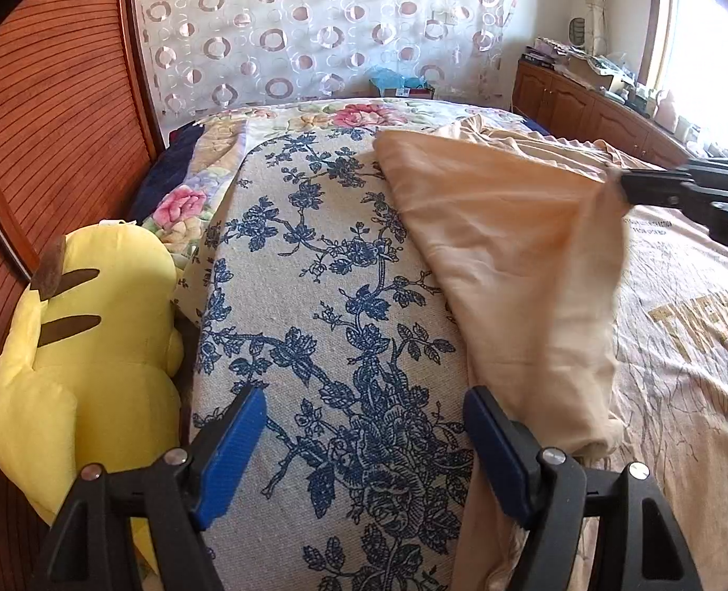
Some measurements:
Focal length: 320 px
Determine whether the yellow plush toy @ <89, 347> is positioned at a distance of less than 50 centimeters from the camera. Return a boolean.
true
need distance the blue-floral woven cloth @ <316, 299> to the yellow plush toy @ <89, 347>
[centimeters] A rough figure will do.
27 centimeters
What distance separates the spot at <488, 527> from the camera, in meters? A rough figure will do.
0.08 meters
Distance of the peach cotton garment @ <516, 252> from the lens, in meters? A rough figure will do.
0.15 meters
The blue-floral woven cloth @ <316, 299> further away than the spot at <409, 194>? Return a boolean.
false
